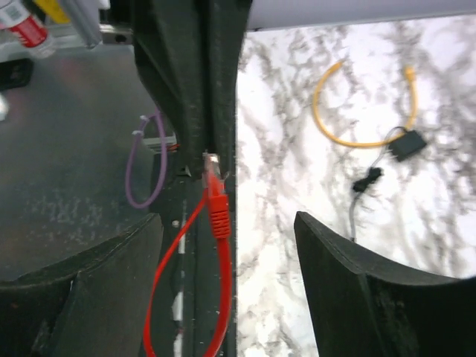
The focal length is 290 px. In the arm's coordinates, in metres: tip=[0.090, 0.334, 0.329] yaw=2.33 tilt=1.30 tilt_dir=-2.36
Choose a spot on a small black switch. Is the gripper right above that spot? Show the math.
Small black switch: at (410, 143)
Spot straight below the gripper: (228, 218)
Offset right in the picture ~ 0.266 m
Offset up in the picture ~ 0.204 m
Picture right, in the arm's axes = (cos(yaw), sin(yaw)) = (cos(2.33), sin(2.33)) = (-0.688, 0.725)
Picture up, in the arm's axes = (-sin(yaw), cos(yaw)) = (-0.725, -0.688)
Move = offset right * picture right + offset up * picture up = 0.266 * (-0.688, 0.725) + 0.204 * (-0.725, -0.688) = (-0.331, 0.052) m
Goal = tip + move = (0.090, 0.334) + (-0.331, 0.052) = (-0.241, 0.386) m
Length of the move = sqrt((-0.331)**2 + 0.052**2) = 0.335 m
Lined up (within 0.02 m)? 0.335 >= 0.02, so no
